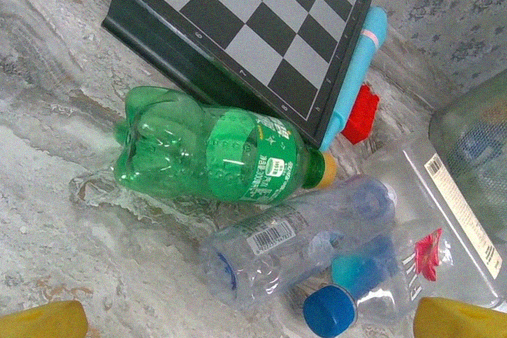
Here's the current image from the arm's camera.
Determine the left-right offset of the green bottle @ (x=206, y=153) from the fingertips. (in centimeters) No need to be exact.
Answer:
2 to the left
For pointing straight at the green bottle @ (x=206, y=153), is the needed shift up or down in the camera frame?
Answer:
up
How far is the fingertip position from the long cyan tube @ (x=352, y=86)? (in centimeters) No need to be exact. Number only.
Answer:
29
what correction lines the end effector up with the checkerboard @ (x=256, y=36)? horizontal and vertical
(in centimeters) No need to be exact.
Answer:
1 to the right, 7 up
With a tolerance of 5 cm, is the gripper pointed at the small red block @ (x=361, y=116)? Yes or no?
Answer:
No
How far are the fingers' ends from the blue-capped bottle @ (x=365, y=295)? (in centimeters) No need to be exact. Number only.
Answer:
15
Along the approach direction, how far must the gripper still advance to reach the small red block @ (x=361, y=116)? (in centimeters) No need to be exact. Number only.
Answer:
27
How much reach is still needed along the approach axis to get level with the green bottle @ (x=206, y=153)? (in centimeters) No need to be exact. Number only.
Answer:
10
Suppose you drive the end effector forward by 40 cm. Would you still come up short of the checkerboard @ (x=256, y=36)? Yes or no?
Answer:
No
